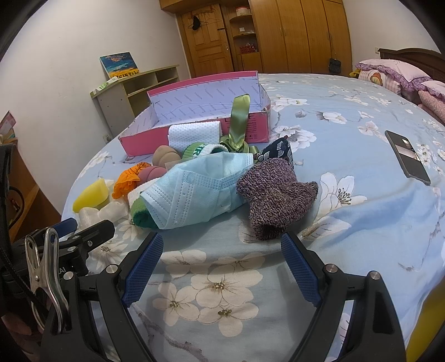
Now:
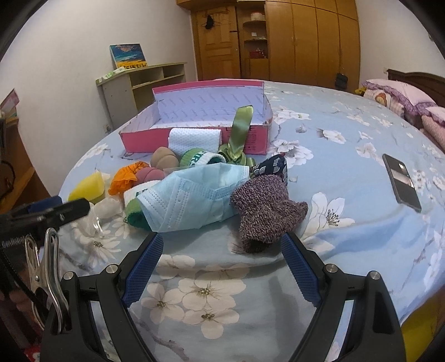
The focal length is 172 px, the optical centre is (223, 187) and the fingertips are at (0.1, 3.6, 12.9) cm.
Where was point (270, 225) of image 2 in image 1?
[281, 208]
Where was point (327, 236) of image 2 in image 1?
[341, 215]
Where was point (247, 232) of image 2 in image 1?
[257, 218]
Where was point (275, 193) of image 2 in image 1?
[282, 176]
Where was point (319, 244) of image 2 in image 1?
[334, 224]
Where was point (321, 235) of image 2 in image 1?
[336, 215]
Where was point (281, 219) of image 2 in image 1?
[292, 200]
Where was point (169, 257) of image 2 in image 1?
[179, 253]
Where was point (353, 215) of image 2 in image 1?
[364, 192]
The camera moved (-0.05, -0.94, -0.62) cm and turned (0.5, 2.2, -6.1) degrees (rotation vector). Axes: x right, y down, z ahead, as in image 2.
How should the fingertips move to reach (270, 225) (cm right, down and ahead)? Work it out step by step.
Match in image 1: (281, 208)
Lens distortion: too large to triangulate
Depth by eye ≈ 13.1 cm
Right of the camera ≈ 3.8 cm
Down from the camera ≈ 3.1 cm
Offset = (right, down, depth) - fingertips = (3.8, 3.1, 13.1) - (0.1, 3.6, 12.9) = (3.7, -0.5, 0.2) cm
Is that point where the fingertips would close? maybe
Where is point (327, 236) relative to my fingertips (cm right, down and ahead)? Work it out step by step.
Match in image 1: (341, 215)
Lens distortion: too large to triangulate
Depth by eye ≈ 13.3 cm
Right of the camera ≈ 9.7 cm
Down from the camera ≈ 4.6 cm
Offset = (right, down, depth) - fingertips = (9.7, 4.6, 13.3) - (0.1, 3.6, 12.9) = (9.6, 1.0, 0.4) cm
Is that point where the fingertips would close? no
